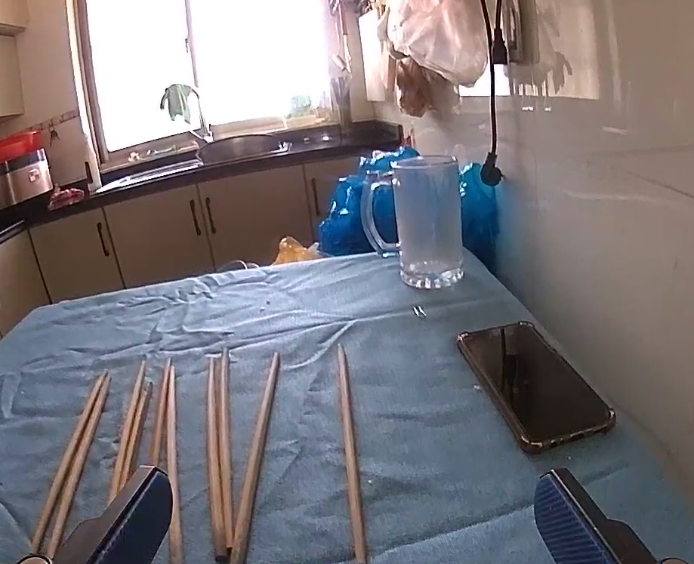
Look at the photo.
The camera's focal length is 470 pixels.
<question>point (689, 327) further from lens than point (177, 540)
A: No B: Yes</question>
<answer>B</answer>
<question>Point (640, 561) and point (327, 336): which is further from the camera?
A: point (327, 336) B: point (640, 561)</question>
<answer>A</answer>
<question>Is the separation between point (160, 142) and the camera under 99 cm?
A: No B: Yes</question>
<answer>A</answer>
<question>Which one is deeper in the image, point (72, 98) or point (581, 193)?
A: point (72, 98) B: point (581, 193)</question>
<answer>A</answer>
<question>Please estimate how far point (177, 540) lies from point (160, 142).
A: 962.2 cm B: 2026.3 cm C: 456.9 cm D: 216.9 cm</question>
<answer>D</answer>
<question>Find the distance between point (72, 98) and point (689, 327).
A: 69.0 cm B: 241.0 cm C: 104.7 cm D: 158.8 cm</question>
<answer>B</answer>
